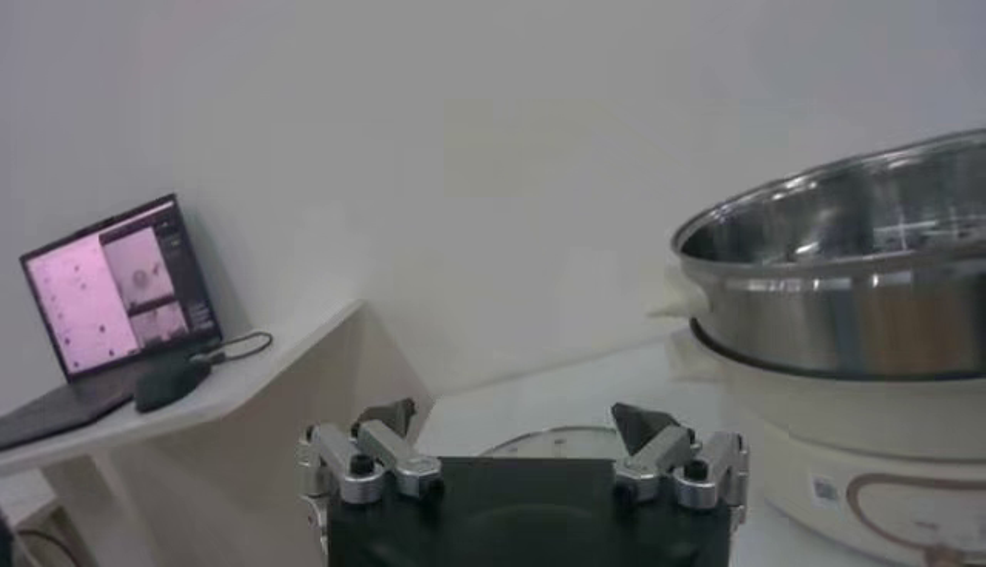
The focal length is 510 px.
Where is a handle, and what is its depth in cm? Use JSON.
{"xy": [683, 302], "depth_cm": 37.5}
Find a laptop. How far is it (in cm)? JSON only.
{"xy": [114, 278], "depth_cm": 87.0}
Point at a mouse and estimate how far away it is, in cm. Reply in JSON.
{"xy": [170, 382], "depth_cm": 58.0}
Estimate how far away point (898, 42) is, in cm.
60.3
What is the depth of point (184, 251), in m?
0.832
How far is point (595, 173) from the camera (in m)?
0.719
